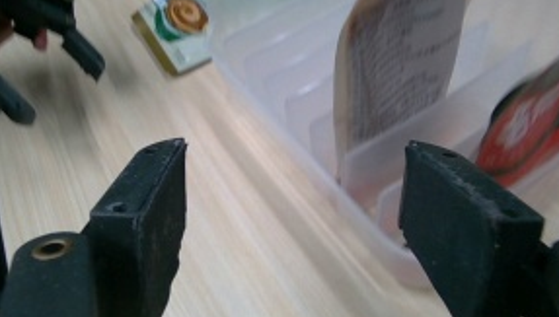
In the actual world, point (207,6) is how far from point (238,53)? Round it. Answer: I get 5 centimetres.
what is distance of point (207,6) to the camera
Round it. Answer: 29 centimetres from the camera.
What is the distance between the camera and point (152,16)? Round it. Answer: About 40 centimetres from the camera.
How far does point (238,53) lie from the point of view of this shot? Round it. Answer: Around 32 centimetres.
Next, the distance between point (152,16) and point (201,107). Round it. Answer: It's about 14 centimetres.
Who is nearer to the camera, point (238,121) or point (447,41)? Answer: Point (447,41), it seems.
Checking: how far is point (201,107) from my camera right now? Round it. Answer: Point (201,107) sits about 33 centimetres away.
